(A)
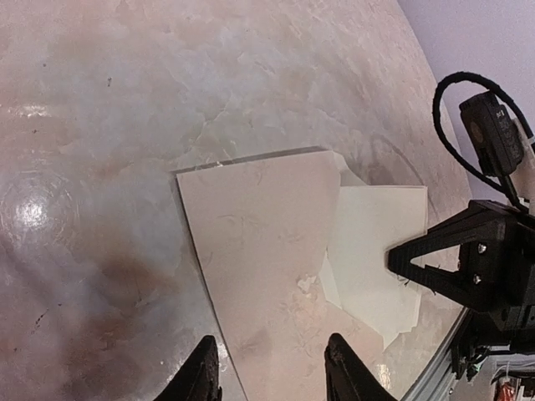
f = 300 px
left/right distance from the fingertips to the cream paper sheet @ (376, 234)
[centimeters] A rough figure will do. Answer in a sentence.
The left/right displacement of the cream paper sheet @ (376, 234) relative to the tool tip is 7cm right.
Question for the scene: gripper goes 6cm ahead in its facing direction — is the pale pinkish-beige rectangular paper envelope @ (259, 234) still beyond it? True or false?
true
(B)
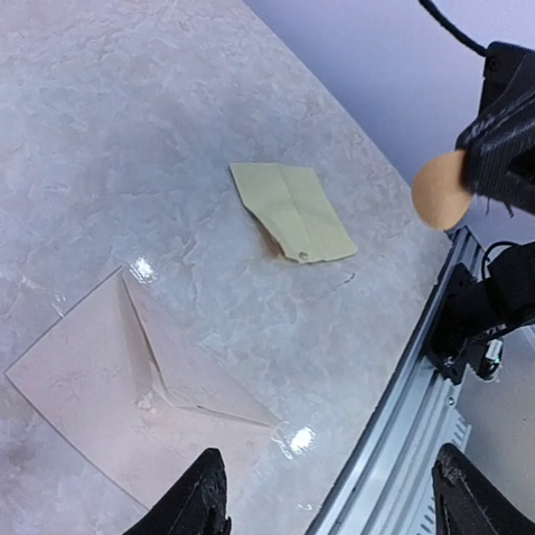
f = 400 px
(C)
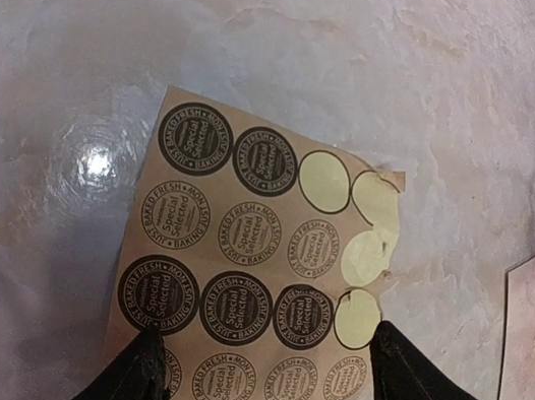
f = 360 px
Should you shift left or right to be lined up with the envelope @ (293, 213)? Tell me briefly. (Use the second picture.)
Measured against the claw, the envelope @ (293, 213) lies left.
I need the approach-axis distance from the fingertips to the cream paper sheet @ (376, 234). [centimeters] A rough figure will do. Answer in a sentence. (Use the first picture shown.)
Ignoring sideways offset, the cream paper sheet @ (376, 234) is ahead of the fingertips along the gripper's pointing direction by 9cm.
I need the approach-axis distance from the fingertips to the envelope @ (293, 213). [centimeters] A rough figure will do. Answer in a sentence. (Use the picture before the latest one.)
The forward offset of the envelope @ (293, 213) from the gripper's fingertips along the gripper's axis is 31cm.
